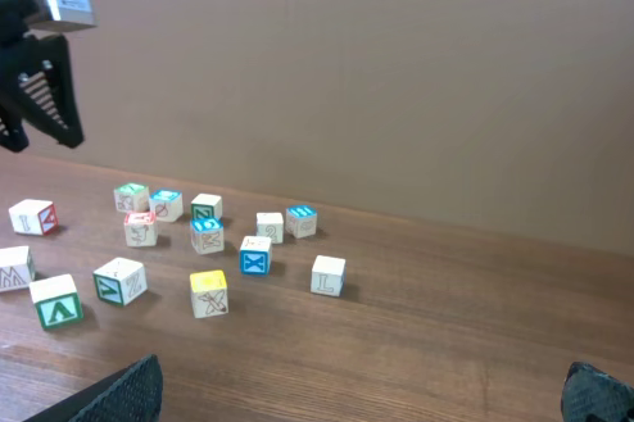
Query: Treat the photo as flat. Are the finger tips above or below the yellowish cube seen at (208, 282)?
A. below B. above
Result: A. below
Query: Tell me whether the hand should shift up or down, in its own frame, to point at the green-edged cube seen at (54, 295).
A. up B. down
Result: B. down
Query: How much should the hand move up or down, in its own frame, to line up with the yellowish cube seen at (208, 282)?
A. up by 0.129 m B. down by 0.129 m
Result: B. down by 0.129 m
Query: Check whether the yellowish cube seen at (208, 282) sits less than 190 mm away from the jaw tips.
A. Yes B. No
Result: B. No
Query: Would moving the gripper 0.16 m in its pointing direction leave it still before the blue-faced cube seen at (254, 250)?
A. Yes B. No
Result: A. Yes
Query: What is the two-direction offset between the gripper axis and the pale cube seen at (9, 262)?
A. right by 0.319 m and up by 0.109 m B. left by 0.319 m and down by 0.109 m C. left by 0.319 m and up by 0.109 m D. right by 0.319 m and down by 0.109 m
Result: B. left by 0.319 m and down by 0.109 m
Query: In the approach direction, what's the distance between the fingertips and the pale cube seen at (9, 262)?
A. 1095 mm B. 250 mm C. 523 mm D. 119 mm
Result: B. 250 mm
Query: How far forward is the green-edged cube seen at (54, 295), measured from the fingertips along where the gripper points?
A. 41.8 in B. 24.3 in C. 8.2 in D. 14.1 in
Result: C. 8.2 in
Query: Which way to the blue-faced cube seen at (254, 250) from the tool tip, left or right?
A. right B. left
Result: B. left
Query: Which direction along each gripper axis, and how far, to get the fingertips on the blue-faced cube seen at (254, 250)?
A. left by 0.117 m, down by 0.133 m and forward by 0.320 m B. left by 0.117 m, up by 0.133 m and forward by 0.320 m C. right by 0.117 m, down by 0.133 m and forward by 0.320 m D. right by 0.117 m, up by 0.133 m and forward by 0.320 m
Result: A. left by 0.117 m, down by 0.133 m and forward by 0.320 m
